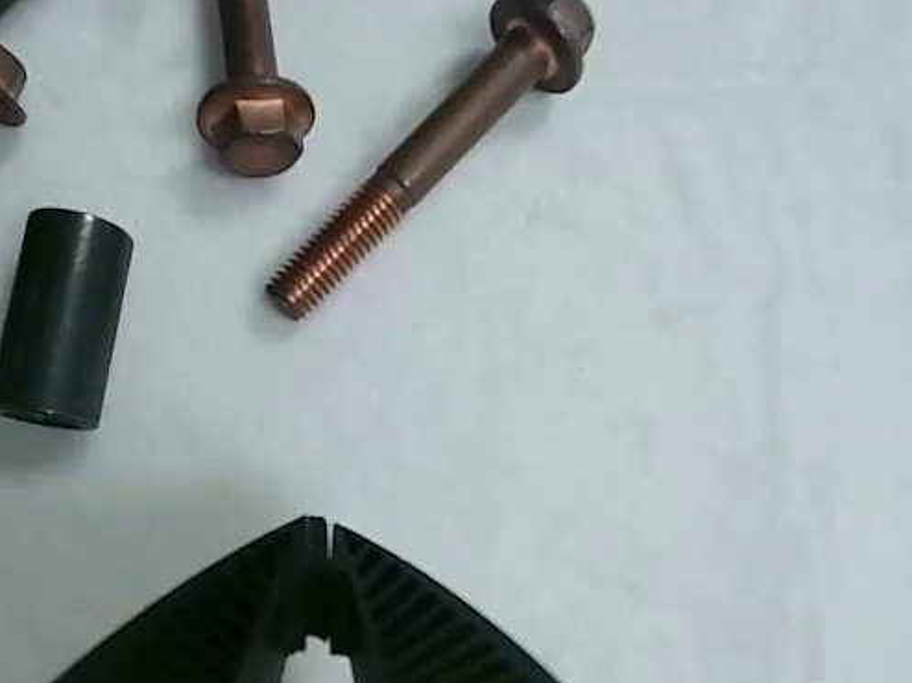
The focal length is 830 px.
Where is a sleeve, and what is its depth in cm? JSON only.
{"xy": [60, 318], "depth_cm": 13.2}
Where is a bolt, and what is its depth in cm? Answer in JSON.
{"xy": [434, 152], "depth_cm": 14.2}
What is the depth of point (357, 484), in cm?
14.2
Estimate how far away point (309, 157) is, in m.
0.152
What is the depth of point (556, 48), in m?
0.144
